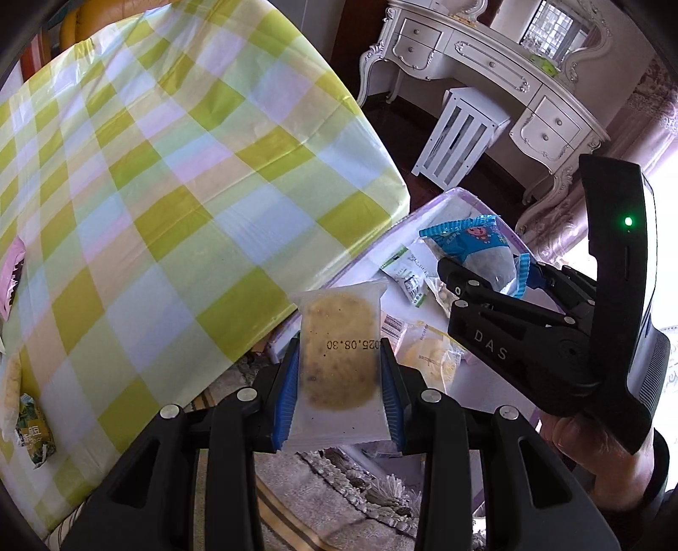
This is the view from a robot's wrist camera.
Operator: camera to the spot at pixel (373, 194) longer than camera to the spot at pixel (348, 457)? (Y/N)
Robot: Y.
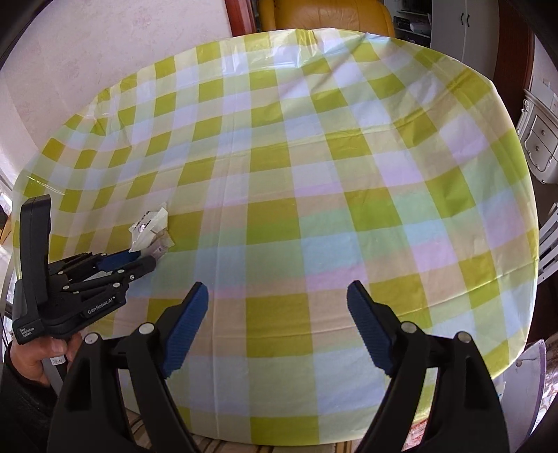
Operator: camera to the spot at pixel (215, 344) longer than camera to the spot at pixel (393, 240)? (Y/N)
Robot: N.
